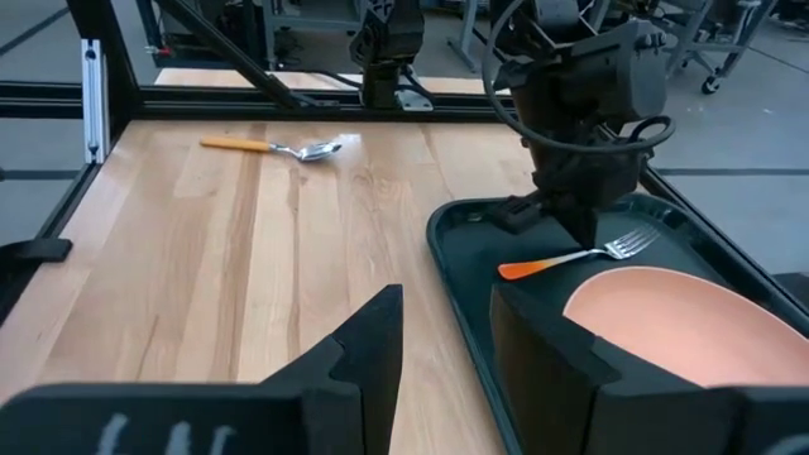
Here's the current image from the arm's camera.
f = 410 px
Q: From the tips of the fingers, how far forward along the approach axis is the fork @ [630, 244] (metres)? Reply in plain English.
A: The remaining forward travel before the fingers are even with the fork @ [630, 244] is 0.345 metres.
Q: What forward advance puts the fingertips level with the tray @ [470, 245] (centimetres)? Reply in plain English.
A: Along the gripper's pointing direction, the tray @ [470, 245] lies ahead of the fingertips by 31.4 centimetres.
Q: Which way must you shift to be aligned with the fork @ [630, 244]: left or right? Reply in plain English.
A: The fork @ [630, 244] lies to the gripper's right.
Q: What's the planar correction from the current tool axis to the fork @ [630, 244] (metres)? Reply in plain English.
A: In the gripper's frame, pointing the fingers straight at the fork @ [630, 244] calls for a shift of 0.250 metres right and 0.130 metres down.
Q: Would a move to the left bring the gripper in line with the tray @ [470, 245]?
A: No.
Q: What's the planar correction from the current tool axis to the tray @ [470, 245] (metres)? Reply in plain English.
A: The alignment correction needed for the tray @ [470, 245] in the tool frame is 0.058 metres right and 0.119 metres down.
